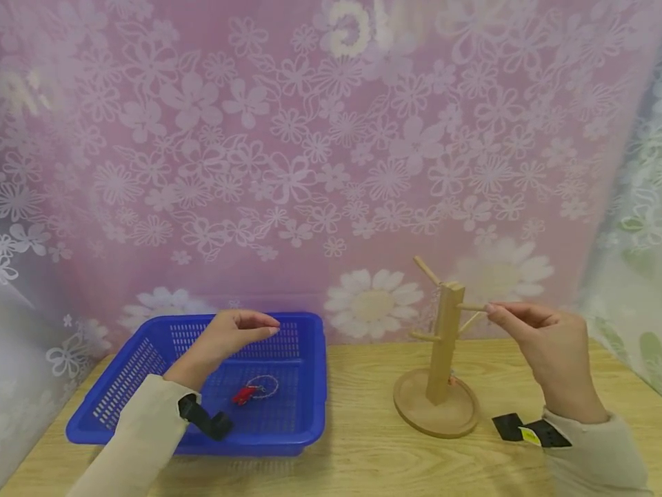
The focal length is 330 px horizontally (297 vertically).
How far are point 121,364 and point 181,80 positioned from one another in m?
0.487

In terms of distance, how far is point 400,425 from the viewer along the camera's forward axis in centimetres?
51.9

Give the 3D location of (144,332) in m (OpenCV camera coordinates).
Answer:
(-0.346, 0.173, 0.584)

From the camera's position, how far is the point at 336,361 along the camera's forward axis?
0.655 meters

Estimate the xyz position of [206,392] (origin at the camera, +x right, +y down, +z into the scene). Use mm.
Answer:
(-220, 283, 568)

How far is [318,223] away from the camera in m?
0.526

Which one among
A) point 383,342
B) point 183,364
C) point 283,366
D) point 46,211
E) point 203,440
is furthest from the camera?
point 383,342

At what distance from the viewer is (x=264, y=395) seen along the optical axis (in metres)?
0.562

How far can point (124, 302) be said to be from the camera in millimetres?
594

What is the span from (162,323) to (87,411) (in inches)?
8.07

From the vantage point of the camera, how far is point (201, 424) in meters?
0.344

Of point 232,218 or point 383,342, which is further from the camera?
point 383,342

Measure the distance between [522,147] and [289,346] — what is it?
0.523m

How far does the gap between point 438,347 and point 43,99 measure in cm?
65.3

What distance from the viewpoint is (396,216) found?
536mm

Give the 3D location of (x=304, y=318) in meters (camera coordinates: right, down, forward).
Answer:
(-0.046, 0.134, 0.573)

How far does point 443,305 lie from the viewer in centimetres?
45.1

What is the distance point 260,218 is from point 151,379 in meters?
0.285

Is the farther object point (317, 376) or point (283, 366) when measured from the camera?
point (283, 366)

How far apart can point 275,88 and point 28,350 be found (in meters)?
0.567

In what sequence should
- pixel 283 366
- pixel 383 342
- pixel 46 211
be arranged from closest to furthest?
pixel 46 211 < pixel 283 366 < pixel 383 342

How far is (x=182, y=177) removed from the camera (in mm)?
464

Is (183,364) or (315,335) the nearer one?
(183,364)
